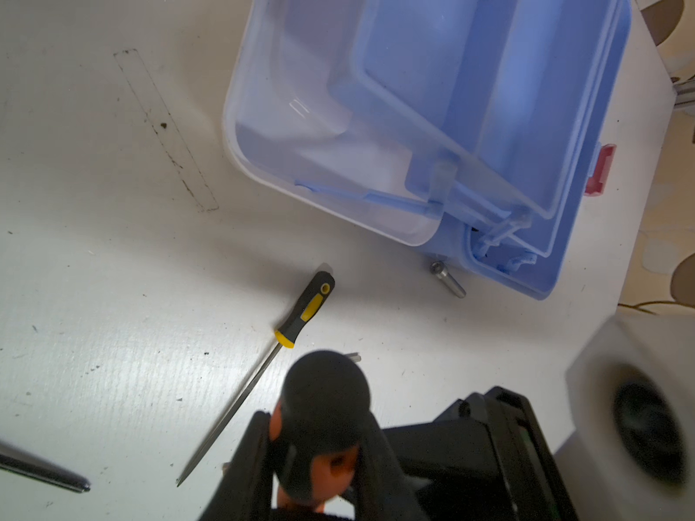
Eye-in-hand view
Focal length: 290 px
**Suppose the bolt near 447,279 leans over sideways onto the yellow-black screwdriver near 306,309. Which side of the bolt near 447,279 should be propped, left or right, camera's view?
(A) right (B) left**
B

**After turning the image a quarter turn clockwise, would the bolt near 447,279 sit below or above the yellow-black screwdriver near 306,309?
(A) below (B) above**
A

